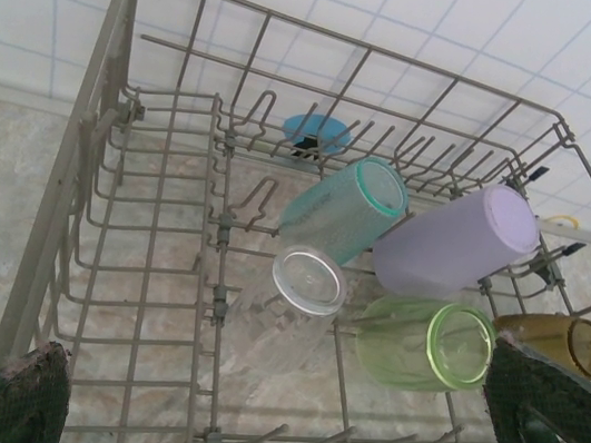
From the end effector fingertips to the teal cup @ <347, 212> it is 26cm.
The sideways correction needed to align the end effector with the lavender cup @ <455, 239> is 14cm to the right.
Of the amber-brown cup @ <555, 342> and the light green cup @ <422, 342>, the one the claw is nearest to is the light green cup.
The forward offset of the lavender cup @ <455, 239> from the gripper's fingertips along the gripper's pointing direction is 23cm.
